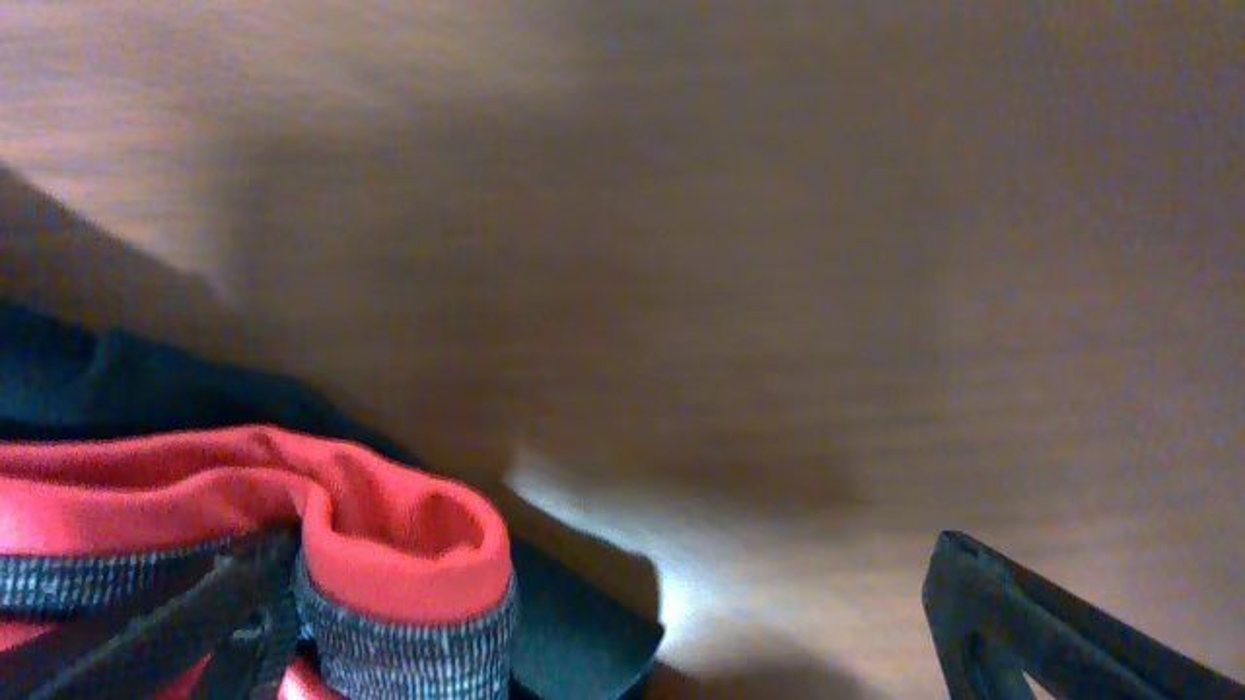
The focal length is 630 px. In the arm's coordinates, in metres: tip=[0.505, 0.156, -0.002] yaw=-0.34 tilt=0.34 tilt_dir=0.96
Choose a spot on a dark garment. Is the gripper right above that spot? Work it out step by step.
Dark garment: at (109, 385)
Where the gripper would land: (609, 545)
Gap right in the picture: about -0.075 m
Gap up in the picture: about 0.029 m
Picture right, in the arm's axes = (cos(yaw), sin(yaw)) = (cos(-0.34), sin(-0.34)) = (0.943, -0.333)
Picture up, in the arm's axes = (-sin(yaw), cos(yaw)) = (0.333, 0.943)
Move = gap right * picture right + gap up * picture up = -0.075 * (0.943, -0.333) + 0.029 * (0.333, 0.943) = (-0.061, 0.052) m
Goal = tip + move = (0.505, 0.156) + (-0.061, 0.052) = (0.444, 0.208) m
Distance to move = sqrt((-0.061)^2 + 0.052^2) = 0.080 m
Lined up (within 0.02 m)? 0.080 >= 0.02, so no
